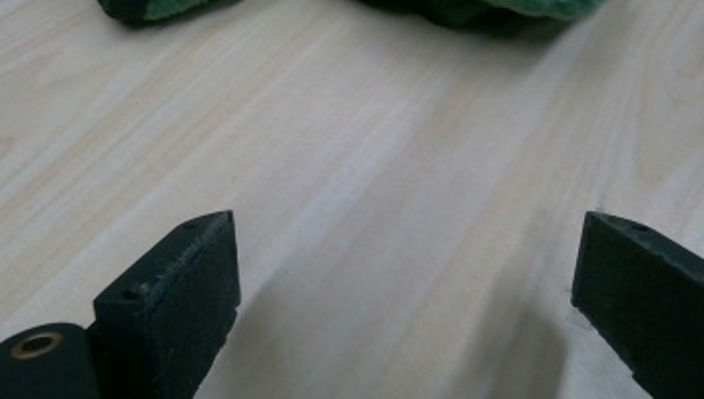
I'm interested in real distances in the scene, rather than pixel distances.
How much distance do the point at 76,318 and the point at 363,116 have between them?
96mm

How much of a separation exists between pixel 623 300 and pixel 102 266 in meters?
0.12

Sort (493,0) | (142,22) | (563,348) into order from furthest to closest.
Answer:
(142,22)
(493,0)
(563,348)

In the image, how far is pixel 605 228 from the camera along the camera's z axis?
78 mm

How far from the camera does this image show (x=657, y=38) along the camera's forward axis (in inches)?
6.13

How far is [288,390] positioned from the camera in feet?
0.33

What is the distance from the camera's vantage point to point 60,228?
0.12m

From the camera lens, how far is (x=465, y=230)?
0.12 m

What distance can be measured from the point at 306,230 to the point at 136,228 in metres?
0.05

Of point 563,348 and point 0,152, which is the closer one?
point 563,348

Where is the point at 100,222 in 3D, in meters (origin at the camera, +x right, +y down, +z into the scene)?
(-0.070, 0.006, 0.122)

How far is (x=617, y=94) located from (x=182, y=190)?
0.14 m

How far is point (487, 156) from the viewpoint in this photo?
0.429 ft

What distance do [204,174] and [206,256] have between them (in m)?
0.06

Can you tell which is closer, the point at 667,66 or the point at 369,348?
the point at 369,348

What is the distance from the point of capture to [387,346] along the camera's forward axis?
104 mm

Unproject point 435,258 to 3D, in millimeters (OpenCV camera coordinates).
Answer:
(22, 16, 115)

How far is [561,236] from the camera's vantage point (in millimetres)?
117

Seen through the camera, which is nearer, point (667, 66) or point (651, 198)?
point (651, 198)

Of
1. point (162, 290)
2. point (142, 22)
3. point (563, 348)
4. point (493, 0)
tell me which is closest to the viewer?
point (162, 290)

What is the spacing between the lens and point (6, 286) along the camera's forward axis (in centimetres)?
11.4

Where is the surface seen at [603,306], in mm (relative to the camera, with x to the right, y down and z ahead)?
(47, 20, 78)

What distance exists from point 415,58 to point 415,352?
9.9 centimetres
